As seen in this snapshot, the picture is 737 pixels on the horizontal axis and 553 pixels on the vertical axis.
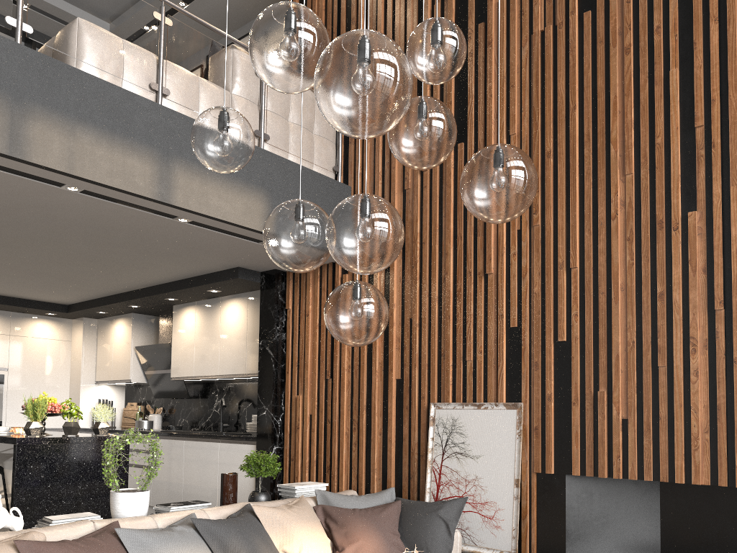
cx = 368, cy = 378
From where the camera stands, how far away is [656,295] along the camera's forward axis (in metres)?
3.64

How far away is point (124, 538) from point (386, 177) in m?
3.36

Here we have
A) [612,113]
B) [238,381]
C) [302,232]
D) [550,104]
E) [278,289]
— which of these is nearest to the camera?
[302,232]

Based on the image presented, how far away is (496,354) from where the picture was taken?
428cm

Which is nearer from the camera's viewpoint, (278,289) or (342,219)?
(342,219)

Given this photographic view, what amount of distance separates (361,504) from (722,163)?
2.92m

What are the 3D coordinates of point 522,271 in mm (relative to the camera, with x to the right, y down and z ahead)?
(1024, -716, 4180)

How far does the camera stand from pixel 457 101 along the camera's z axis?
462cm

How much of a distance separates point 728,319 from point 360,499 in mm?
2425

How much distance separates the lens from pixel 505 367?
424 cm

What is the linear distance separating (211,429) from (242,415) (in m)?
0.58

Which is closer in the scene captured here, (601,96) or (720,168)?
(720,168)

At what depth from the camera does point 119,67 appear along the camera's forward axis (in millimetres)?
3763

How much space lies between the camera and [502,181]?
1854 millimetres

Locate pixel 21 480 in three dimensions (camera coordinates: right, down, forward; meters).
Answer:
(-2.58, 0.75, 4.68)

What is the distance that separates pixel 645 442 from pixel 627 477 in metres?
0.23

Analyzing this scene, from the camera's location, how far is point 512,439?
4.12 metres

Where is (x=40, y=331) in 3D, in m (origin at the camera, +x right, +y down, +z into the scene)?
(-4.09, -0.59, 7.86)

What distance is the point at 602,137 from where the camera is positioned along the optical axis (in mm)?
3887

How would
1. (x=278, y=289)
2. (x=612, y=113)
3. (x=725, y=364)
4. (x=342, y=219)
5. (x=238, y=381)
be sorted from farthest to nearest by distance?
(x=238, y=381), (x=278, y=289), (x=612, y=113), (x=725, y=364), (x=342, y=219)

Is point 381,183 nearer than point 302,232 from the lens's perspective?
No

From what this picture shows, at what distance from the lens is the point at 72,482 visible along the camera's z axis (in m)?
4.97

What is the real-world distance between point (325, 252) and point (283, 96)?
129 inches
